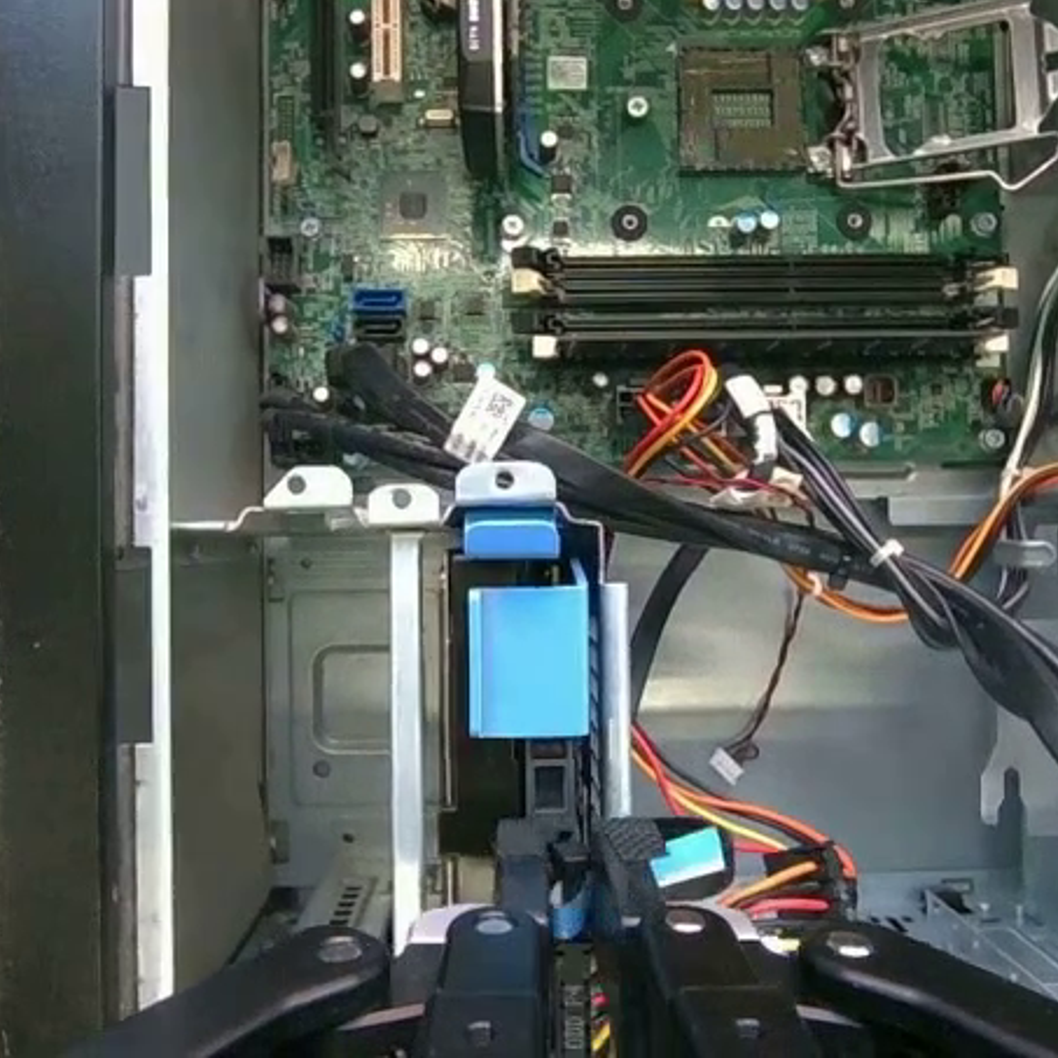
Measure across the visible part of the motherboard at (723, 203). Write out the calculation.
Real span: about 24.2 cm
Opposite edges: (267, 203), (998, 203)
Span in pixels = 998 - 267 = 731 px
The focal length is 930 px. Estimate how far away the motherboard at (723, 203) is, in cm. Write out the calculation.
Distance from the camera = focal length * real span / span in pixels = 930 * 24.2 / 731 = 30.8 cm
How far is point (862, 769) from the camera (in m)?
0.318
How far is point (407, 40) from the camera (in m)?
0.304
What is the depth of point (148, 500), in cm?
15.1
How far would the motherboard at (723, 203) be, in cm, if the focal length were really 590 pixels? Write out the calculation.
Distance from the camera = focal length * real span / span in pixels = 590 * 24.2 / 731 = 19.5 cm
